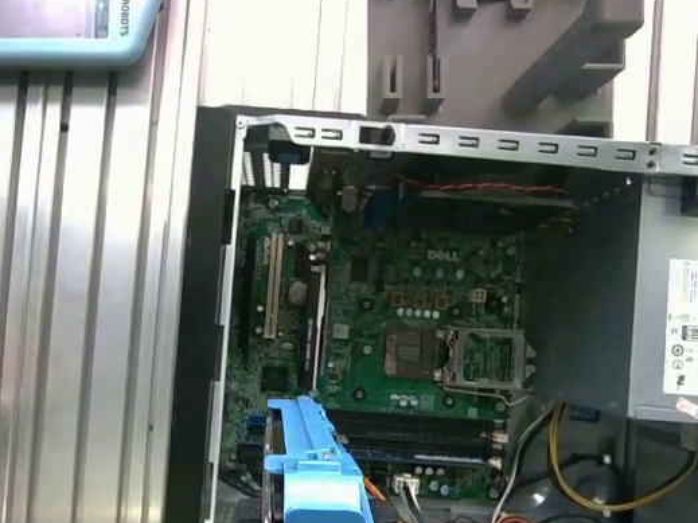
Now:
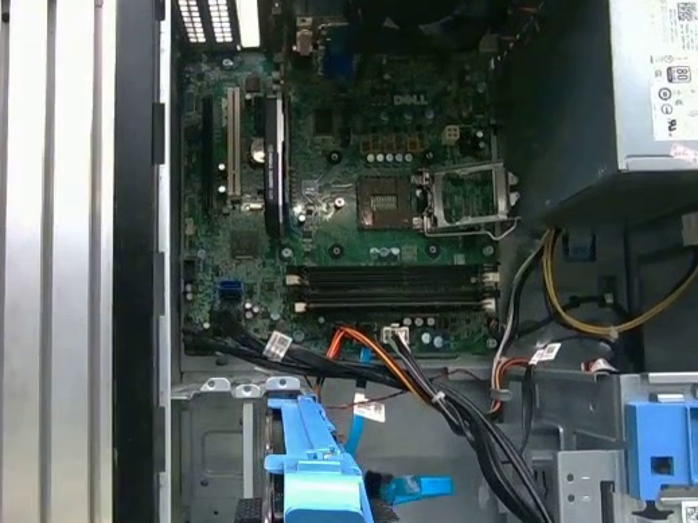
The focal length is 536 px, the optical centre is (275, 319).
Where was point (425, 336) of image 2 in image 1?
[433, 484]
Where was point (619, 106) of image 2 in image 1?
[635, 358]
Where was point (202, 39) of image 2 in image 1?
[251, 182]
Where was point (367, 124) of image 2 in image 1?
[400, 275]
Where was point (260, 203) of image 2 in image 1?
[292, 343]
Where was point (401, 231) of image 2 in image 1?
[421, 382]
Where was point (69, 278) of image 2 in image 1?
[106, 389]
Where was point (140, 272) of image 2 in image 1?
[191, 482]
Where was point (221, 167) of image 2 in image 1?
[259, 307]
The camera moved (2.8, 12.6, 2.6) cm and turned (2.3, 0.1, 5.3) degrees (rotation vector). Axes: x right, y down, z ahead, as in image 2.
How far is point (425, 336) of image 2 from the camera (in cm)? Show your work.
In image 1: (433, 484)
Lens distortion: small
Without the rotation = (433, 484) rotated by (-2.3, -0.1, -5.3) degrees = (450, 492)
Shift in y = 492 - 336 = 156 px
Pixels from centre = 492 - 319 = 173 px
Depth = (focal length * move down - pixels from centre * move ahead) / shift = (536 * 12.6 - 173 * 2.6) / 156 = (6753.6 - 449.8) / 156 = 6303.8 / 156 = 40.4 cm
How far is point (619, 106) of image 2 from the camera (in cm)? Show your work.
In image 1: (635, 358)
Lens distortion: small
Without the rotation = (635, 358) rotated by (-2.3, -0.1, -5.3) degrees = (638, 346)
Shift in y = 346 - 106 = 240 px
Pixels from centre = 346 - 319 = 27 px
Depth = (focal length * move down - pixels from centre * move ahead) / shift = (536 * 12.6 - 27 * 2.6) / 240 = (6753.6 - 70.2) / 240 = 6683.4 / 240 = 27.8 cm
